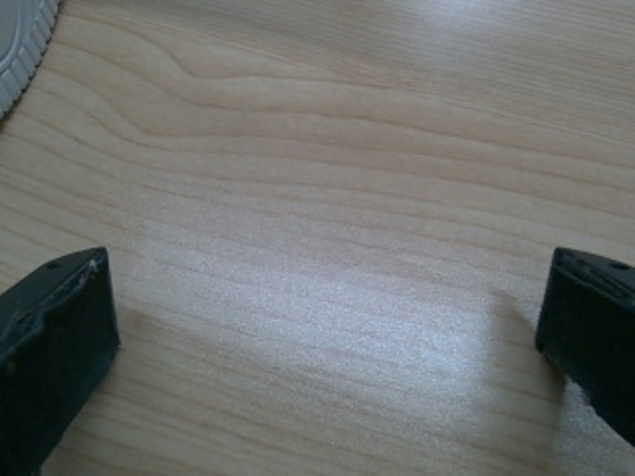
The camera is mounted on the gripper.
Depth to the spot at pixel column 497, row 157, please. (in inches) Number only.
=> 4.9
Depth to the spot at pixel column 522, row 443, please. (in inches) Number only.
=> 3.6
Depth to the spot at pixel column 22, row 84, please. (in inches) Number only.
=> 4.8
Depth to the spot at pixel column 366, row 181, please. (in inches) Number only.
=> 4.6
Depth to the spot at pixel column 387, row 187, please. (in inches) Number only.
=> 4.6
Depth to the spot at pixel column 98, row 145, please. (in inches) Number only.
=> 4.7
How much distance separates the camera from the spot at pixel column 552, row 367? (in inches) Number only.
=> 3.9
Between the spot at pixel column 552, row 367 and the spot at pixel column 22, row 84, what's the distance? (in inches) Number only.
=> 6.4
